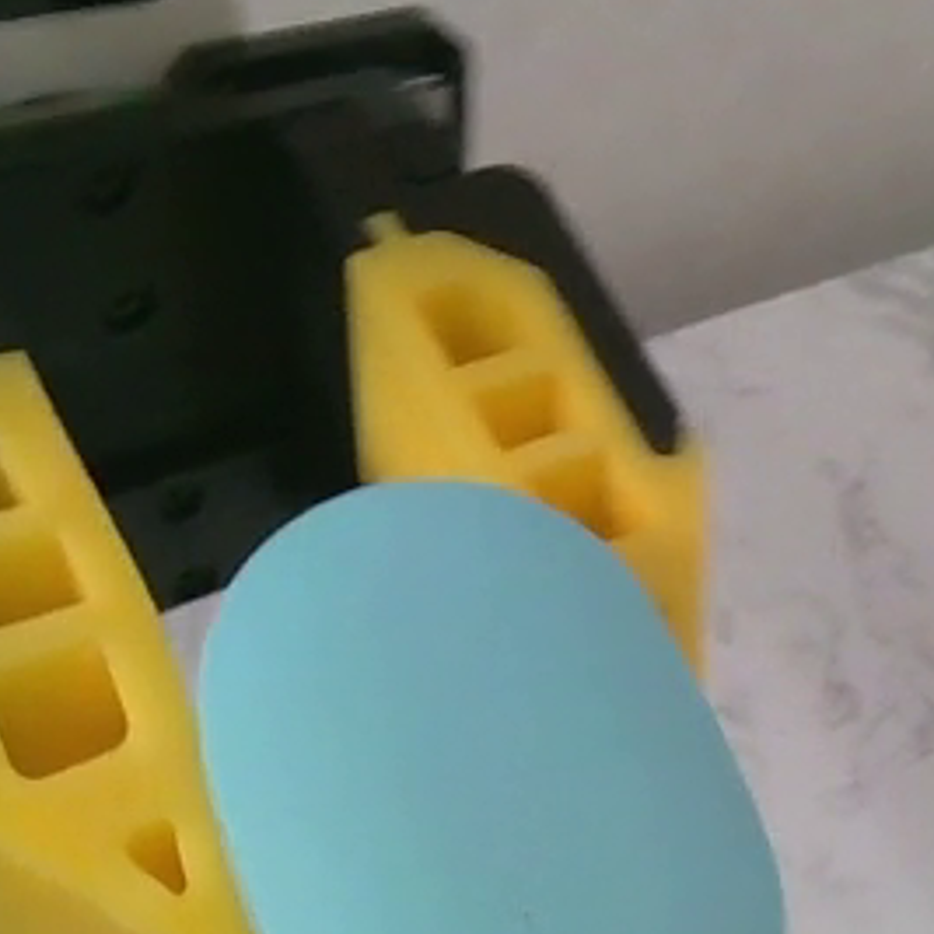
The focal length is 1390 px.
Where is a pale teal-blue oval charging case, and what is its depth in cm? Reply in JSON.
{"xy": [477, 788], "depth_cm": 10.7}
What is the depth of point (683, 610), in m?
0.142
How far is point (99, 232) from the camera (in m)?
0.150
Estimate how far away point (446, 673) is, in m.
0.111
